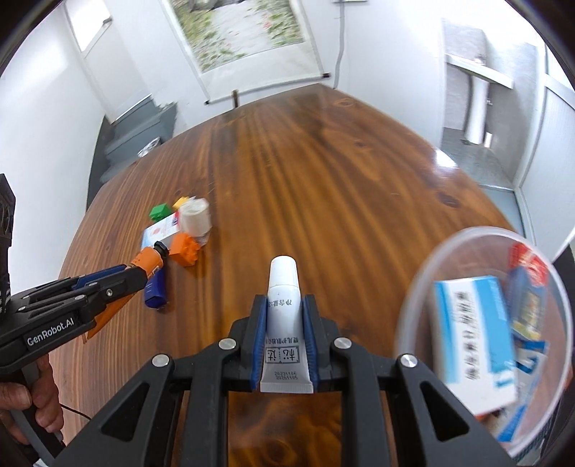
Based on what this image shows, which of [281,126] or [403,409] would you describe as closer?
[403,409]

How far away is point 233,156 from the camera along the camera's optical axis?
396 millimetres

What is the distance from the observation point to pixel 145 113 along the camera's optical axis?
1273mm

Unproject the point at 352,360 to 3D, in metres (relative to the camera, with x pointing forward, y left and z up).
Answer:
(0.066, -0.024, -0.040)

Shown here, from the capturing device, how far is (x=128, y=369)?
19.1cm

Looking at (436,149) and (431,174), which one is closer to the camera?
(431,174)

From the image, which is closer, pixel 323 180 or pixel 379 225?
pixel 379 225

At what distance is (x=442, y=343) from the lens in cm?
11.2

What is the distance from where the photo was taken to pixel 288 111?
48.0 cm

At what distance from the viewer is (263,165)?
34.6cm

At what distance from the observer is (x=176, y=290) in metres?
0.243

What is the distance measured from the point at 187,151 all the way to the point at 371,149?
17.67 inches

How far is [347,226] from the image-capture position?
0.754 ft

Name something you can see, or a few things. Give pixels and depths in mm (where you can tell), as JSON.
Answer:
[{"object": "wooden table", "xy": [342, 201], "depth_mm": 253}, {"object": "white cap", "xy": [283, 272], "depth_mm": 127}, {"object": "clear round plastic container", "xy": [415, 288]}]

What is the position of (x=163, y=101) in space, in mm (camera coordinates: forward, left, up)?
(1178, 868, 1041)

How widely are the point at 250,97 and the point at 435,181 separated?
4.004ft

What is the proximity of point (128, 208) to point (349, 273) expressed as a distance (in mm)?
497

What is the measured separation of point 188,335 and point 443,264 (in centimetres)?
24.9
